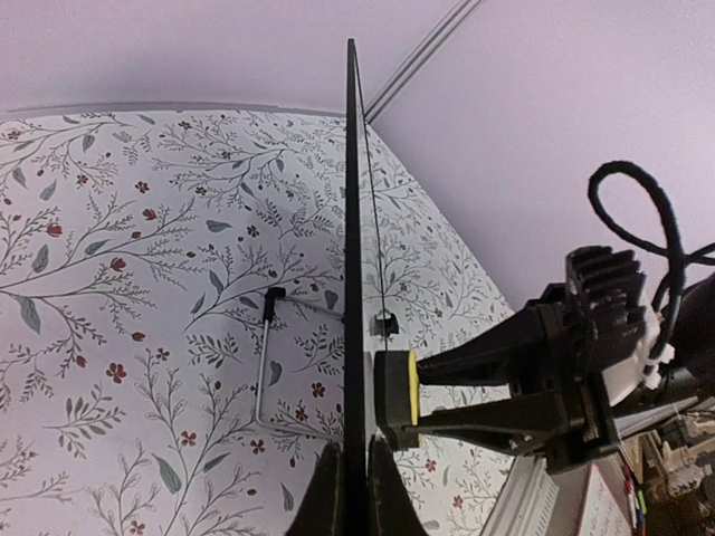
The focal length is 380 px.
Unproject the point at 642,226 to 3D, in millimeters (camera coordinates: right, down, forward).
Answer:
(575, -73, 606)

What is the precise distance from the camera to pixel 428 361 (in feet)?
0.627

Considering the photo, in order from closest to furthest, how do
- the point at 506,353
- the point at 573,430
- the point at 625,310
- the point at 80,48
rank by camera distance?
the point at 625,310 → the point at 573,430 → the point at 506,353 → the point at 80,48

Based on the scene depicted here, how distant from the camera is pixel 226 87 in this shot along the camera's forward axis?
0.553m

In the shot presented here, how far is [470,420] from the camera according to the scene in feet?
0.549

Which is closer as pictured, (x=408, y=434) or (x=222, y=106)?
(x=408, y=434)

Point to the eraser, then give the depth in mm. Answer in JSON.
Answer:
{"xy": [398, 399], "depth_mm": 172}

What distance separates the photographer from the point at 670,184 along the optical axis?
0.552m

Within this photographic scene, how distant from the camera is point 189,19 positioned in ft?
1.297

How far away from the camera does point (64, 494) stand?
17.9cm

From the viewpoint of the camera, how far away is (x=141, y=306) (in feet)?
0.999

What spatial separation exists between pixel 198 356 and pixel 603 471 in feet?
2.815

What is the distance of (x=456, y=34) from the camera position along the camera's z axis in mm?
738

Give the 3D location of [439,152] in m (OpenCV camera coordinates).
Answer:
(0.198, -0.256, 0.843)

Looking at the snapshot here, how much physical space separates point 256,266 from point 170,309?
0.390 ft

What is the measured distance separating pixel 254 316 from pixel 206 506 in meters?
0.193

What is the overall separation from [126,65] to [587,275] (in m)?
0.537

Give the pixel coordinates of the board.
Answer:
(354, 223)

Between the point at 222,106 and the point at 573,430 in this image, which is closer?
the point at 573,430
